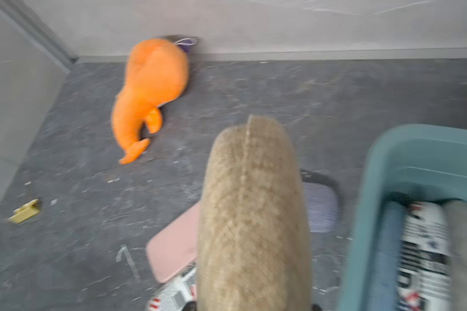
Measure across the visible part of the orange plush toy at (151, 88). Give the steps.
True span ~ 22.4 cm
Edge pixels: (129, 162), (167, 40)
Span in the image = sqrt((167 - 129)**2 + (162 - 40)**2) = 128 px
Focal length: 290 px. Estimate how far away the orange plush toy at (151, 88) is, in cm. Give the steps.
Distance = focal length * true span / span in the image = 290 * 22.4 / 128 = 50.8 cm
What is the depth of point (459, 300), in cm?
26.7
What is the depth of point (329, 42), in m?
0.532
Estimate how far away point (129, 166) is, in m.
0.551
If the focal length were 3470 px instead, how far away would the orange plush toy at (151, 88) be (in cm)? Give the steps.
Distance = focal length * true span / span in the image = 3470 * 22.4 / 128 = 607.2 cm
